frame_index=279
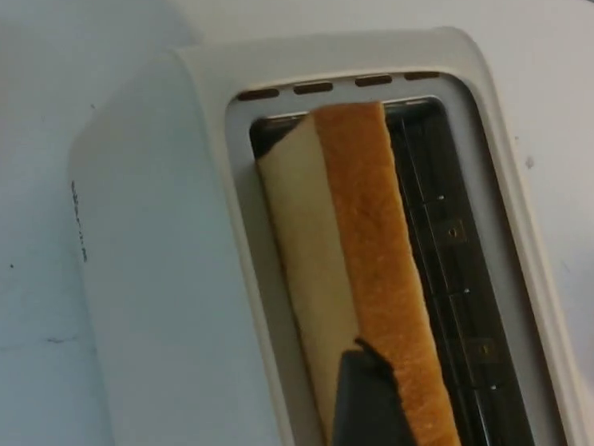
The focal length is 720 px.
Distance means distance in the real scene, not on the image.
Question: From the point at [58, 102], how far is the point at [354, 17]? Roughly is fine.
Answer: 8 inches.

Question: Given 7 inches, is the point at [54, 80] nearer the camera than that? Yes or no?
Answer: No.

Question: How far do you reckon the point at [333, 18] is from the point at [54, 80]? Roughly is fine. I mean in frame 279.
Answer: 7 inches.

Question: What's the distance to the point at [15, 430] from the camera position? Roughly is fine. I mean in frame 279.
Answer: 12 inches.

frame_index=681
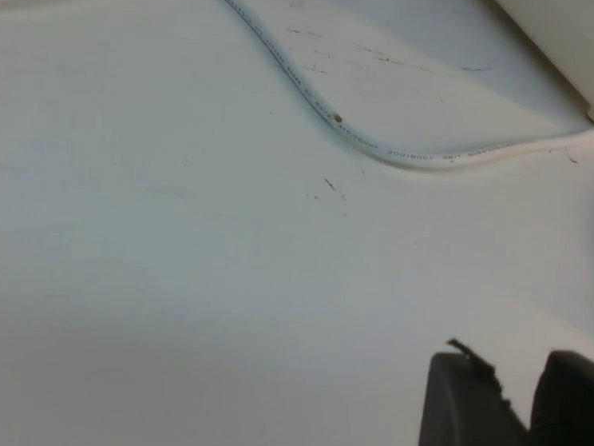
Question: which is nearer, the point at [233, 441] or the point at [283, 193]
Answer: The point at [233, 441].

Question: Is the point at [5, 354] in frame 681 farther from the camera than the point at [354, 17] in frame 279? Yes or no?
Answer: No.

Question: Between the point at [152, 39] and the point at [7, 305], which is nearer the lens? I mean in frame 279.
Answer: The point at [7, 305].

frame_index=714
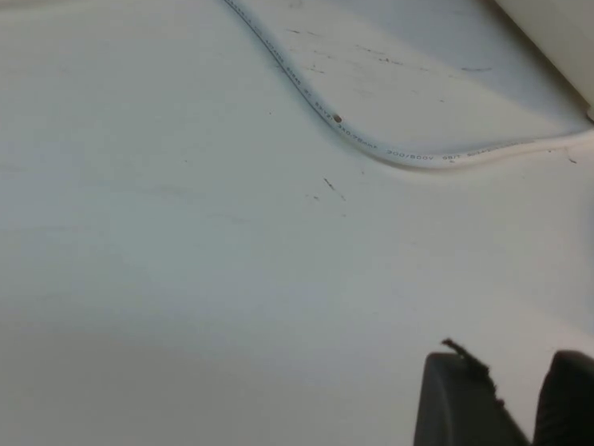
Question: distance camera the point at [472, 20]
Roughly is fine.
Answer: 18 inches.

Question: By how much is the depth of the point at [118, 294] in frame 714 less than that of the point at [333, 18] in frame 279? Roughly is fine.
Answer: 9 inches.

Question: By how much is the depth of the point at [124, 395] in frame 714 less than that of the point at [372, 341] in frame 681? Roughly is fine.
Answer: 2 inches.

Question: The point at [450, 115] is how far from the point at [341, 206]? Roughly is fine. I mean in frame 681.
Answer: 4 inches.

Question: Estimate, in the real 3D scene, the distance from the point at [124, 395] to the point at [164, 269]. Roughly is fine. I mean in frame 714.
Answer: 2 inches.

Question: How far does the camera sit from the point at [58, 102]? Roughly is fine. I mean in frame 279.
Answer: 13 inches.

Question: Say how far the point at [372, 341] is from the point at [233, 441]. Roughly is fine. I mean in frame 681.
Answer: 3 inches.

